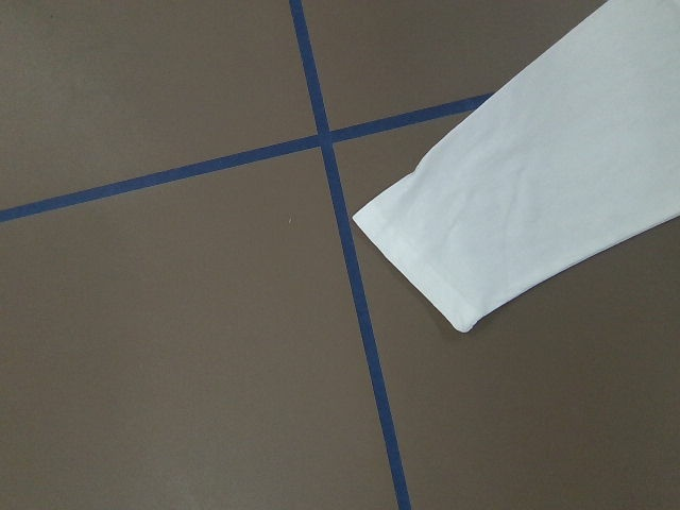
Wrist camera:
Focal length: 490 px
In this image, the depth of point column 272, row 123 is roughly 0.406 meters.
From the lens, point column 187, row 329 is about 0.413 meters away.
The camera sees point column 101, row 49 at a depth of 0.419 meters.
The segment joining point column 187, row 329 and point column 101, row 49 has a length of 0.249 meters.
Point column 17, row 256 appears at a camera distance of 0.425 meters.
